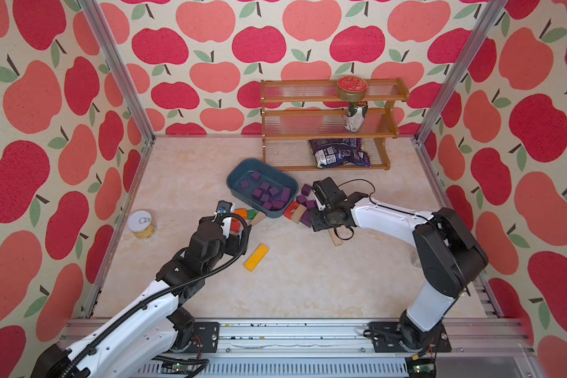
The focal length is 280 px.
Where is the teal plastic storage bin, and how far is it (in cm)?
(258, 185), 104.7 cm
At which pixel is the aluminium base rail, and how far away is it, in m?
(305, 352), 0.749 m
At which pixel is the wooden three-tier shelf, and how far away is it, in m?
(307, 124), 1.217 m
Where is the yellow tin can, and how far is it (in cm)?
(141, 223), 90.8 cm
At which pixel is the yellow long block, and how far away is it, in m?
(258, 255), 0.895 m
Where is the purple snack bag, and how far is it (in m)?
(327, 152), 1.077 m
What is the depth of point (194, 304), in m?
0.823
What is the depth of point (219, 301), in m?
0.819
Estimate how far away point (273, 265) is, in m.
0.885
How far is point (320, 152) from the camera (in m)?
1.096
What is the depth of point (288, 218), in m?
0.975
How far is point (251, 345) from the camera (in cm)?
74.7
